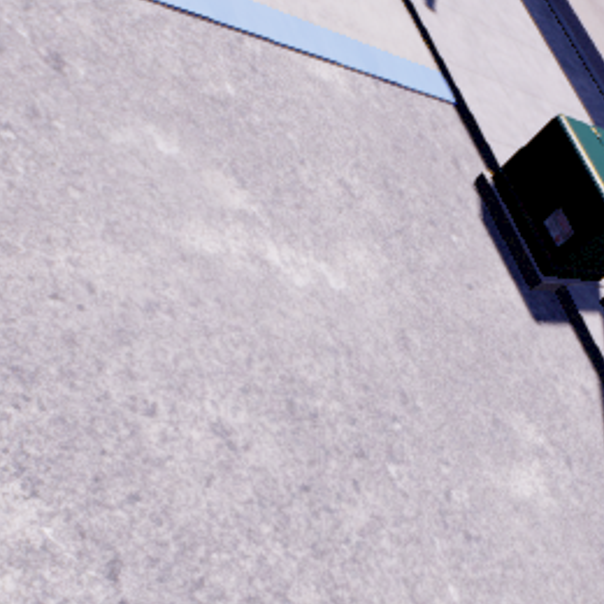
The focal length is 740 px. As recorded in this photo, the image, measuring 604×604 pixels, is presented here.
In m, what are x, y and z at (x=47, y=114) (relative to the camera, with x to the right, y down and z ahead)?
(-1.71, -1.19, 5.52)

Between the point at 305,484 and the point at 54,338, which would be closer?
the point at 54,338

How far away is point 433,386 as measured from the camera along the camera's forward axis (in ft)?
20.5

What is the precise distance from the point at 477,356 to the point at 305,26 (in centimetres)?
397

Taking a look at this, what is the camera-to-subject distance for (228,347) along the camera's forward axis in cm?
517

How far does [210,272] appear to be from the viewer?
18.1 feet

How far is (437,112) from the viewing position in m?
9.48

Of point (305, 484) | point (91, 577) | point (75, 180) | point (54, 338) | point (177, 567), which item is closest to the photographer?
point (91, 577)

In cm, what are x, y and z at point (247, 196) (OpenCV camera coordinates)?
(-42, -77, 630)

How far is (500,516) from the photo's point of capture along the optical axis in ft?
18.9

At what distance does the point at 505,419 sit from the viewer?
660 centimetres

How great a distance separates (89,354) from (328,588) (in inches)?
80.0

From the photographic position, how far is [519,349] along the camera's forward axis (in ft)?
24.5

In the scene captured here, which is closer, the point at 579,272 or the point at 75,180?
the point at 75,180

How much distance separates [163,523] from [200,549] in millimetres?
258

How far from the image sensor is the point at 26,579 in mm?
3453

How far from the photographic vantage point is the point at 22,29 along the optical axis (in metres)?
5.91

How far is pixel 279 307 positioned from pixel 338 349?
555 mm

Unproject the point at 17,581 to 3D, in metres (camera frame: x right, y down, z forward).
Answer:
(-1.37, 1.35, 3.42)

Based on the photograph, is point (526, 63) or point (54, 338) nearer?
point (54, 338)

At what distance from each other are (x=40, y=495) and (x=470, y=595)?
3.08 metres

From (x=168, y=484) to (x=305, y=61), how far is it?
17.3 ft

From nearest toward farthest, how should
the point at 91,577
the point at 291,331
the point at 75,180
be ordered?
1. the point at 91,577
2. the point at 75,180
3. the point at 291,331
